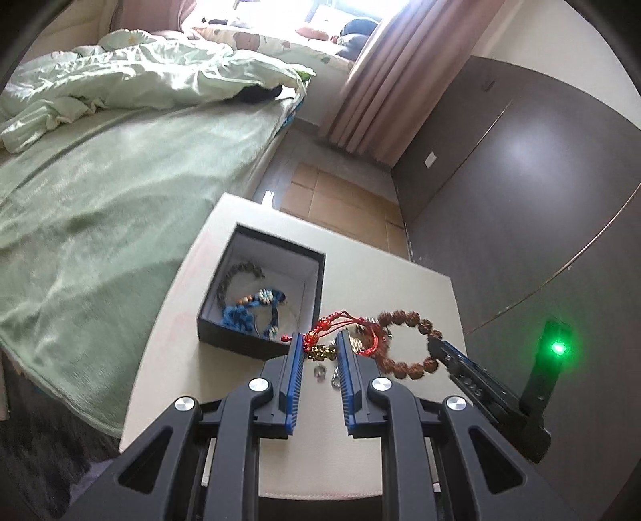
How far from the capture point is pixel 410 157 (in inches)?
58.94

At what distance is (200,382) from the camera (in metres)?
0.199

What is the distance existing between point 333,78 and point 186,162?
4.778ft

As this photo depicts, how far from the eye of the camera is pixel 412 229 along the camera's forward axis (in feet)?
4.189

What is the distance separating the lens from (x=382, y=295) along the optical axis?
14.08 inches

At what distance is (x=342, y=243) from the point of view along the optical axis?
385 mm

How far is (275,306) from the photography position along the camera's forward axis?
10.11 inches

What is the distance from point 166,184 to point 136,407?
0.304m

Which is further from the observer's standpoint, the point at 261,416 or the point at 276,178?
the point at 276,178

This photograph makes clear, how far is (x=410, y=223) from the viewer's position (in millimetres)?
1322

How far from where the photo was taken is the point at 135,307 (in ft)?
0.676

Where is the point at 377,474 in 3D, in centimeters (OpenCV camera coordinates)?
(6.3, 22.1, 20.0)

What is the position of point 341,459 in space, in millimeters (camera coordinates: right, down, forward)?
(22, 192, 203)

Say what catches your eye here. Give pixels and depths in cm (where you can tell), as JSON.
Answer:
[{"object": "cream table", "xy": [401, 289], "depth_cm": 38.1}, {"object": "red cord bracelet", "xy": [341, 323]}, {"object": "black jewelry box", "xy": [263, 289]}, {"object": "dark wardrobe", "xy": [521, 180], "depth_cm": 61.4}, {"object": "small silver ring", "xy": [319, 371]}, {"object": "dark bead bracelet", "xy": [236, 281]}]

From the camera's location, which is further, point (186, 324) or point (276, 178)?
point (276, 178)

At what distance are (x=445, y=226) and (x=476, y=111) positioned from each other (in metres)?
0.682

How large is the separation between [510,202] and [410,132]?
1038 millimetres

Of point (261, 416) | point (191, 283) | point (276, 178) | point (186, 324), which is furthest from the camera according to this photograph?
point (276, 178)
